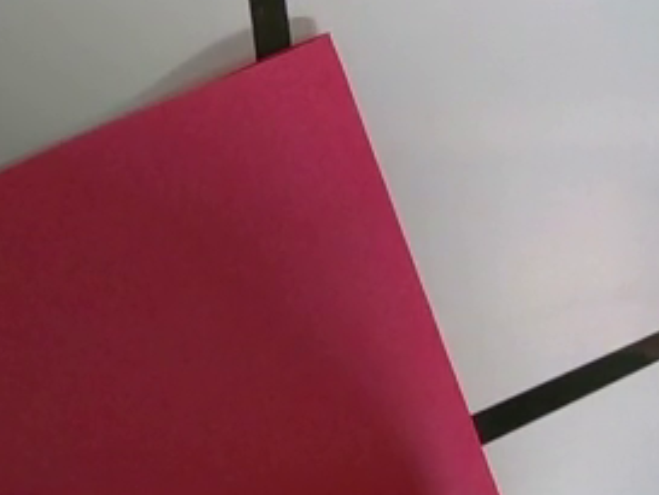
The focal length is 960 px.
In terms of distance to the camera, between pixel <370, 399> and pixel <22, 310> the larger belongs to pixel <370, 399>.
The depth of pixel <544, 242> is 11 centimetres.
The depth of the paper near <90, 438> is 8 centimetres.
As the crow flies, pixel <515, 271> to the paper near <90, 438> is 5 centimetres.
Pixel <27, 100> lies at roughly 7 centimetres from the camera.
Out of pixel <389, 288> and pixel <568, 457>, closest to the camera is pixel <389, 288>.
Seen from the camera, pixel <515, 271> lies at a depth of 11 centimetres.
